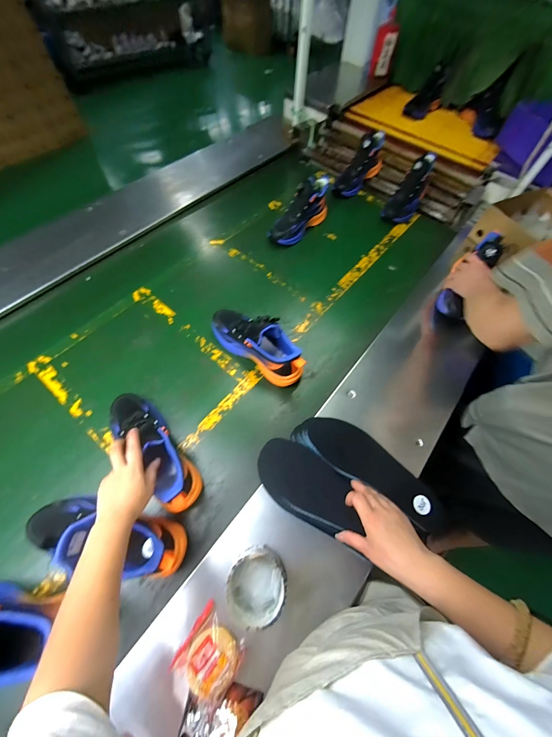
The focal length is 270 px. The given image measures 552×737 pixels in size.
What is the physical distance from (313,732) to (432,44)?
7.861 ft

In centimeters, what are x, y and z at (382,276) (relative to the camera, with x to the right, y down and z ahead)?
(35.9, -30.8, 92.6)

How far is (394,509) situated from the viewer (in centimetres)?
38.6

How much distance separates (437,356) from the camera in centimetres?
81.0

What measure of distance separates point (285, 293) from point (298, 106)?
3.585ft

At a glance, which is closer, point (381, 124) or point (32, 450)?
point (32, 450)

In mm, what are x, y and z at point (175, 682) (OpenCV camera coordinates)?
(-150, 470, 412)

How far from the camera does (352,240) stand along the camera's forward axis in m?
1.03

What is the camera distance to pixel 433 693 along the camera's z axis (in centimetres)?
18.5

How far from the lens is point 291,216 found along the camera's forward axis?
0.91m

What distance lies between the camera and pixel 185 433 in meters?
0.62

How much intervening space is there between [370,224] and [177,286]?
2.614 feet

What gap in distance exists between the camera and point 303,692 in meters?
0.22

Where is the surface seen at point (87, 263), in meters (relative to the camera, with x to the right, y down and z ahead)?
(-0.552, -0.307, 0.805)

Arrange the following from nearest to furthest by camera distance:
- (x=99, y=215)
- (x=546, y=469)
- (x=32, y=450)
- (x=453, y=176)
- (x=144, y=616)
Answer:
1. (x=144, y=616)
2. (x=546, y=469)
3. (x=32, y=450)
4. (x=99, y=215)
5. (x=453, y=176)

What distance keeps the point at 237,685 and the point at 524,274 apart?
766mm

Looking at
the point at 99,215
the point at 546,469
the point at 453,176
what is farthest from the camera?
the point at 453,176

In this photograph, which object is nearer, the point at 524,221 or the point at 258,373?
the point at 258,373

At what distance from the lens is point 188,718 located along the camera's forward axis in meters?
0.39

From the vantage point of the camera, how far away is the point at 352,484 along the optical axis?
441mm

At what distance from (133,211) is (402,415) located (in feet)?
3.96

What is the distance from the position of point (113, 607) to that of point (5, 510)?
414mm
